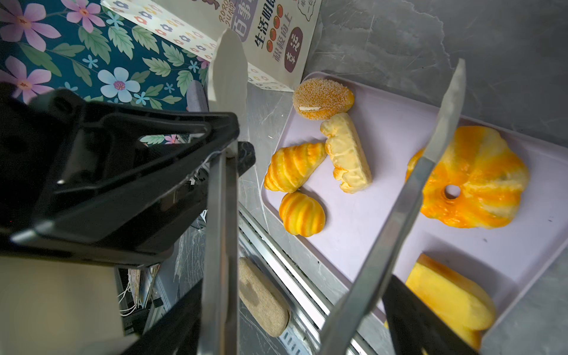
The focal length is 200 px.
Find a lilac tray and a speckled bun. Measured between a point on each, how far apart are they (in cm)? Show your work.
Lilac tray: pixel (503, 256), depth ~ 21.6 cm
Speckled bun: pixel (322, 98), depth ~ 30.6 cm
Gap across the image ~ 26.7 cm
Depth gap = 30.6 - 21.6 = 9.0 cm
Straight-line distance = sqrt(gap across the image**2 + depth gap**2) = sqrt(26.7**2 + 9.0**2) = 28.2 cm
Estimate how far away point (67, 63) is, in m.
0.482
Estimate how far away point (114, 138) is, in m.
0.100
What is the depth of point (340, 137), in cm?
27.7
